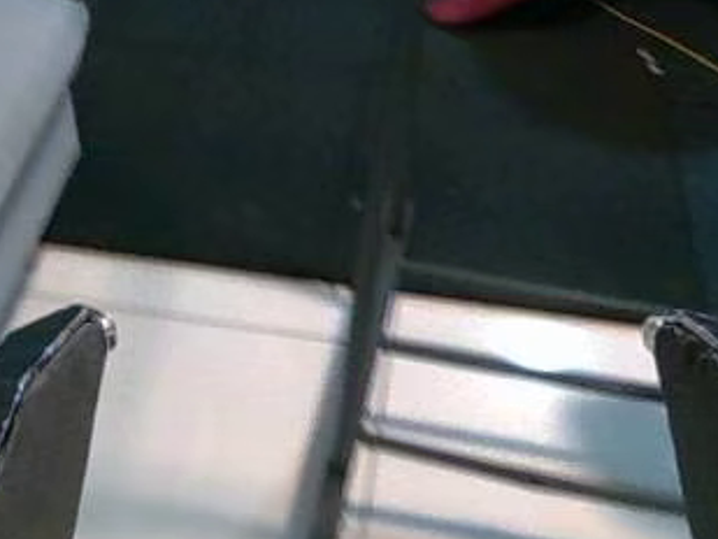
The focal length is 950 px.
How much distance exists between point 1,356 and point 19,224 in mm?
860

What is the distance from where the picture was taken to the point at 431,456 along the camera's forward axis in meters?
0.86

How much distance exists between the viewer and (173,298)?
1.08 m

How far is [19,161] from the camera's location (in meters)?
0.83

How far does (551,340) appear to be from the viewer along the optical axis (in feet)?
3.45

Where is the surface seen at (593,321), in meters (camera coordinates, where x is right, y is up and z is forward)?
(0.262, -0.058, 1.078)

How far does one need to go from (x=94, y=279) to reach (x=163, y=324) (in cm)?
11.1

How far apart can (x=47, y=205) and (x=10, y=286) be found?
0.378ft

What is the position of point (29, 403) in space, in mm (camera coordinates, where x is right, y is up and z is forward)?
(-30, -12, 85)

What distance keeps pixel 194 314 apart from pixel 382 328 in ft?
0.86

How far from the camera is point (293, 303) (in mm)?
1083

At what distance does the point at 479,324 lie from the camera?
106.2cm

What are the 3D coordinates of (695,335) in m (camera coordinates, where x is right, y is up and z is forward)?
(0.037, -0.007, 0.106)

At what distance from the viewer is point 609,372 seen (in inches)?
40.33

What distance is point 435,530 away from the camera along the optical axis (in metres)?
0.91

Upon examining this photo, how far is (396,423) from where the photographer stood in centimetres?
96.9
